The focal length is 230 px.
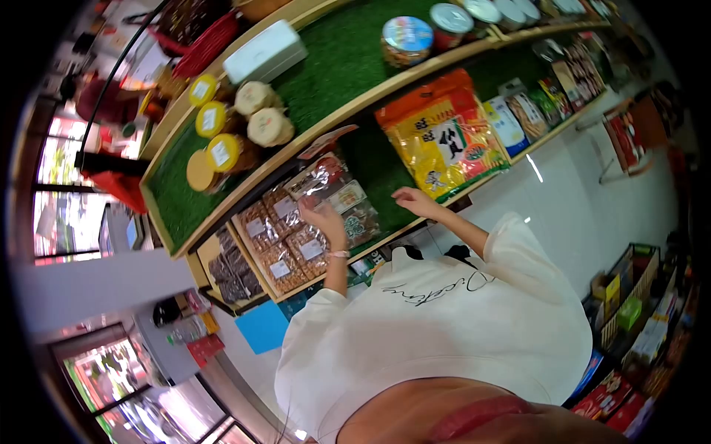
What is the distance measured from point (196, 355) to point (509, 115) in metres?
3.101

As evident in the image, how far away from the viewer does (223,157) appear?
350 millimetres

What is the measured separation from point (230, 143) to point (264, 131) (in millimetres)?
68

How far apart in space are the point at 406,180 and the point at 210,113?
2.258ft

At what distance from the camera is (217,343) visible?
175.4cm

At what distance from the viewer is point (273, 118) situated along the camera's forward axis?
0.354 metres

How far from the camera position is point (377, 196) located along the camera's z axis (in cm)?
84.9

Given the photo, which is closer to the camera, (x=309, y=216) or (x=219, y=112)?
(x=219, y=112)

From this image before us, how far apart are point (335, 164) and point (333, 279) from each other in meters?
0.414

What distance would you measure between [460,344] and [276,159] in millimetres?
484

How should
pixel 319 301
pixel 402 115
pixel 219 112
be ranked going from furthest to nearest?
pixel 402 115
pixel 319 301
pixel 219 112

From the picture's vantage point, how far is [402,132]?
0.749 meters

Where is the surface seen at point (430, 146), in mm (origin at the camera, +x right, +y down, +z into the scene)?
(244, -269, 742)

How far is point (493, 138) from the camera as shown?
0.705 metres

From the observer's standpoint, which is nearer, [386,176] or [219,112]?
[219,112]

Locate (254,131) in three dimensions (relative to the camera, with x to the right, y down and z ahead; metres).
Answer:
(-0.196, -0.168, 0.358)

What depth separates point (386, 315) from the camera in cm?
27.3

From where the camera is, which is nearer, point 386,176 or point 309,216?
point 309,216

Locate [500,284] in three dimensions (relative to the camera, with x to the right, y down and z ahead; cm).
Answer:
(17.6, 7.8, 24.0)

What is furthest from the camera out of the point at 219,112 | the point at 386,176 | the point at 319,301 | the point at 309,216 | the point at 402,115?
the point at 386,176

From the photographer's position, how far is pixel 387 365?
0.191 metres

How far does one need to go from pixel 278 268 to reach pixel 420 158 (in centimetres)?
70.8

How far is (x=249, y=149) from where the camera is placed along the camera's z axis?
40.2 cm
